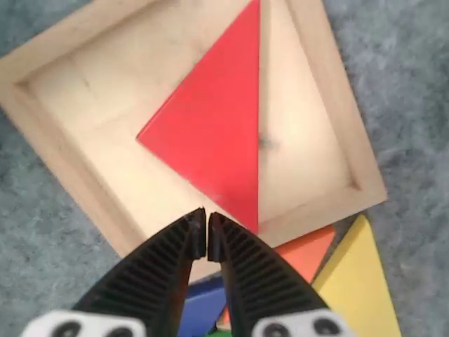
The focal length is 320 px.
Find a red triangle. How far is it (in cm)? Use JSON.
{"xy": [217, 140], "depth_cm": 12.9}
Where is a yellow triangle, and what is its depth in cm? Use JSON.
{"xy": [358, 281], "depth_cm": 15.7}
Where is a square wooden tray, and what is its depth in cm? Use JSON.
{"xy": [335, 106], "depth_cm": 12.3}
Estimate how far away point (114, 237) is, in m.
0.143
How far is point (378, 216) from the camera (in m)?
0.152
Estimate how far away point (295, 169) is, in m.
0.139
